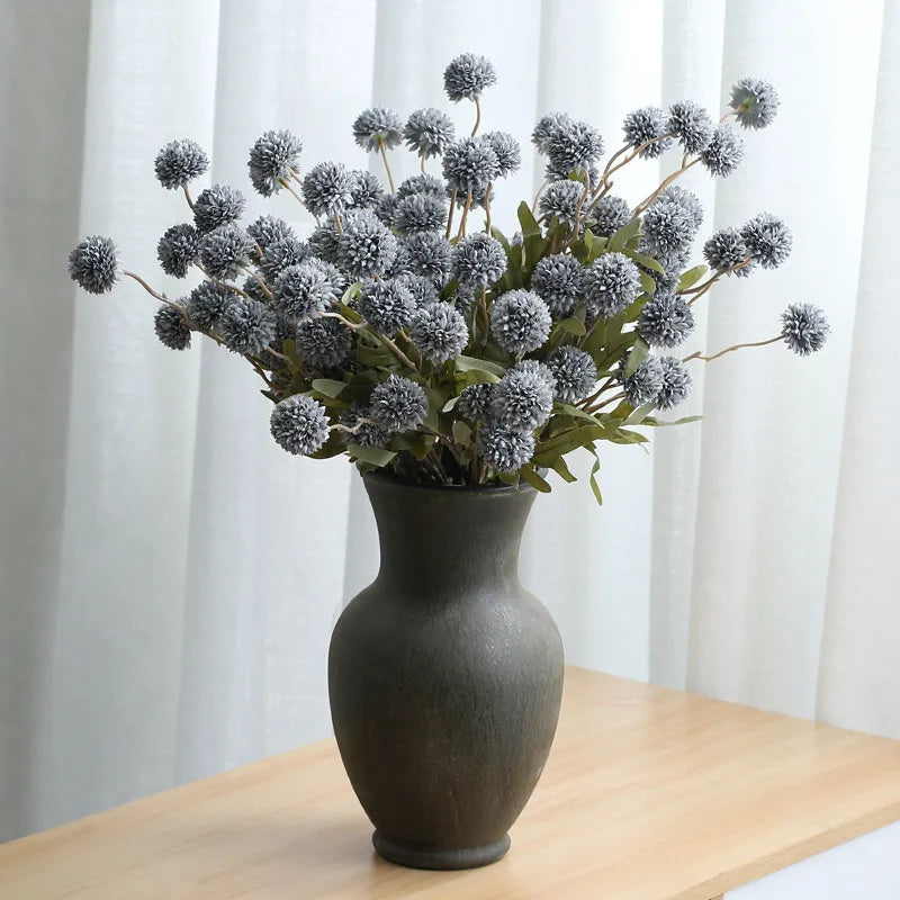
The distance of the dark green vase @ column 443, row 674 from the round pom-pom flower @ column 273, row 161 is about 0.4 meters.
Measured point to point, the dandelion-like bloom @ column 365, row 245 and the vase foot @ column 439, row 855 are 0.5 meters apart.
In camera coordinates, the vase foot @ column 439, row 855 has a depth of 1.6 meters.
